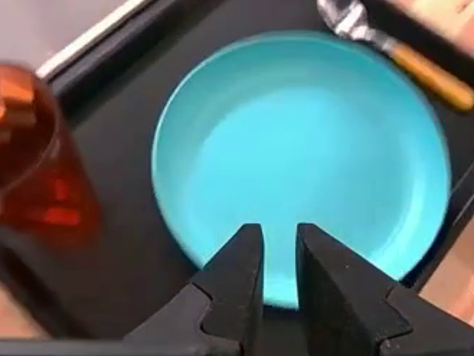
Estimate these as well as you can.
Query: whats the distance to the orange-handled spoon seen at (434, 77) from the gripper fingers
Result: 422 millimeters
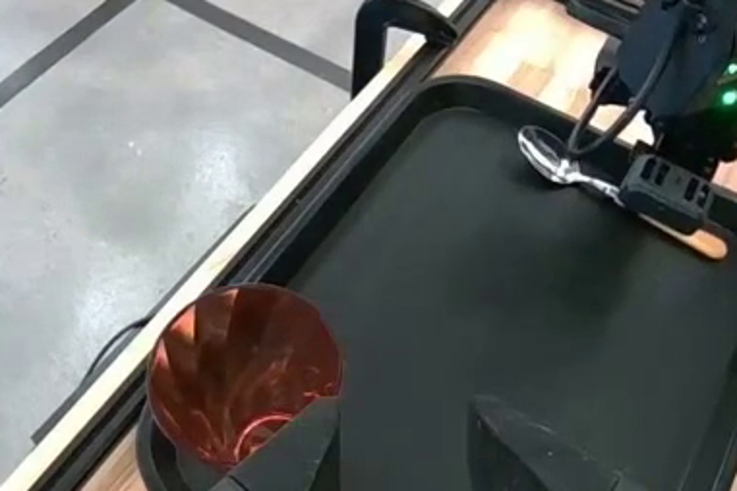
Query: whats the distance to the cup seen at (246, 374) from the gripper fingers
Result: 246 millimeters
